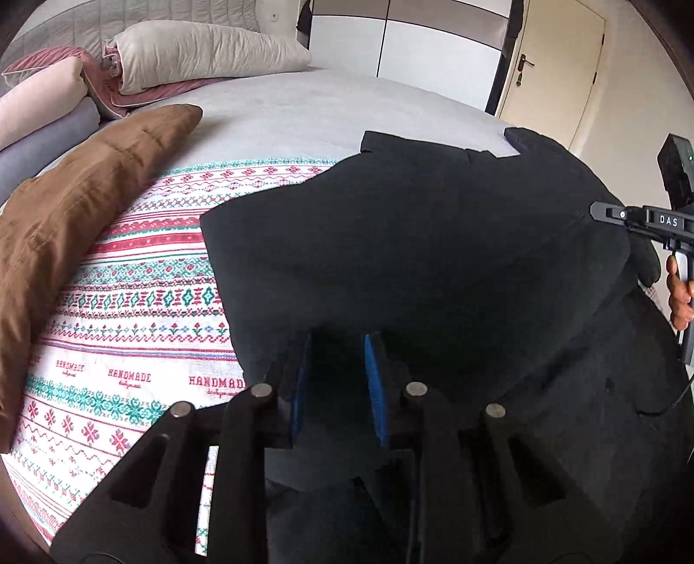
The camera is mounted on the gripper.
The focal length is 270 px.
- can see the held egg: No
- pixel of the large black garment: (434,239)
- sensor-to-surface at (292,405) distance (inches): 2.9
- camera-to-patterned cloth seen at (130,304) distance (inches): 6.3
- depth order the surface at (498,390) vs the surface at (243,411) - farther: surface at (498,390)
